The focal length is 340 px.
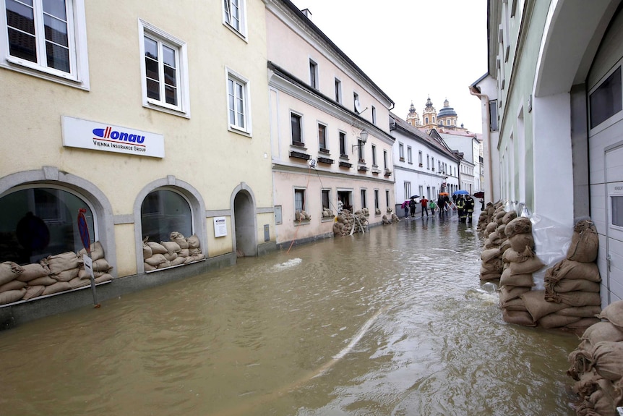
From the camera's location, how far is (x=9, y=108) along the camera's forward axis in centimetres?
502

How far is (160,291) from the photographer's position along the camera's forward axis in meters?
6.76

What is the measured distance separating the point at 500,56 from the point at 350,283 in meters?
10.6

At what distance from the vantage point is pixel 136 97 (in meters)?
6.93

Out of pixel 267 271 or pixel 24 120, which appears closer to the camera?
pixel 24 120

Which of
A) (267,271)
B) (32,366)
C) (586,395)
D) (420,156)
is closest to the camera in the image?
(586,395)

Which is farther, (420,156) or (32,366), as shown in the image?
(420,156)

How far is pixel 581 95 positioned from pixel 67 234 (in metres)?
8.12

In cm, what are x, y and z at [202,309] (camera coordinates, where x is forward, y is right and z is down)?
(548, -179, 165)

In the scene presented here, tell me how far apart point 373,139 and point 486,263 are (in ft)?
55.8

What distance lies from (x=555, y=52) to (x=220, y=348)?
4949mm

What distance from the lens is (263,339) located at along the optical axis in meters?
4.08

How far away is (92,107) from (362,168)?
15518 millimetres

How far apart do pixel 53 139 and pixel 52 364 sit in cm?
369

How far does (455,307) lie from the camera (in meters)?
4.89

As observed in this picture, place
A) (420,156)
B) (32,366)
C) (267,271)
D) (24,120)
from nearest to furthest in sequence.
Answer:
1. (32,366)
2. (24,120)
3. (267,271)
4. (420,156)

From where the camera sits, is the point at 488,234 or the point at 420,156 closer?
the point at 488,234

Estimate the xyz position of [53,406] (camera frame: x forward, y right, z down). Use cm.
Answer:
(287, -221, 170)

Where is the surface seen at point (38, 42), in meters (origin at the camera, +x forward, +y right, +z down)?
(5.42, -4.41, -2.68)

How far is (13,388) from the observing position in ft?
10.4

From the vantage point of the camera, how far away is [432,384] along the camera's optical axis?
293 centimetres

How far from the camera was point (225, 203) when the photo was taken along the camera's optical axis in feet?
31.0

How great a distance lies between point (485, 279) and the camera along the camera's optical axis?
6.23m
